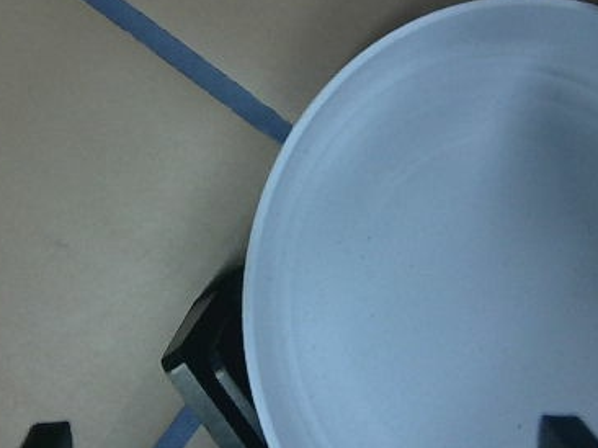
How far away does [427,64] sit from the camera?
25.2 cm

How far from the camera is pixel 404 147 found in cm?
27.2

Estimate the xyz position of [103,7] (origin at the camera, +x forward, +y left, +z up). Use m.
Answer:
(0.283, 0.076, 0.084)

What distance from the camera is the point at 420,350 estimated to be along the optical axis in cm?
28.8

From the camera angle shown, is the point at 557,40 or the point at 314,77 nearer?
the point at 557,40

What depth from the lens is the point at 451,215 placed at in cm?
28.3

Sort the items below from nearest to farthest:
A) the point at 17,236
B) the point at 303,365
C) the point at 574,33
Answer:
the point at 574,33
the point at 303,365
the point at 17,236

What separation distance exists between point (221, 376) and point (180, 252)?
56 millimetres

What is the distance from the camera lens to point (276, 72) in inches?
11.32

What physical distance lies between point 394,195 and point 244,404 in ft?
0.300

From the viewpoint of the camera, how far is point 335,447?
0.888 feet

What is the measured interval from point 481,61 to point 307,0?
71mm

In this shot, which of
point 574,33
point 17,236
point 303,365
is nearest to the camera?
point 574,33

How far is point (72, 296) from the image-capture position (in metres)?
0.300

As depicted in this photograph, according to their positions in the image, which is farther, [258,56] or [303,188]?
[258,56]

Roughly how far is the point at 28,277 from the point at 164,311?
0.185 feet

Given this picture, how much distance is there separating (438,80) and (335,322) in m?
0.094

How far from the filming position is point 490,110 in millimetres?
270

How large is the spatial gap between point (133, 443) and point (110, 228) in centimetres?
8.8

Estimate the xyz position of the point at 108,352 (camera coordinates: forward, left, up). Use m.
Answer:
(0.304, 0.076, -0.051)

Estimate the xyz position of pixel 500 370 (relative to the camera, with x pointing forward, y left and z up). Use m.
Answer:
(0.291, -0.074, -0.053)

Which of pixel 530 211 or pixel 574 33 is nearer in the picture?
pixel 574 33

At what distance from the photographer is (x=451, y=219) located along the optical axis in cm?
28.3
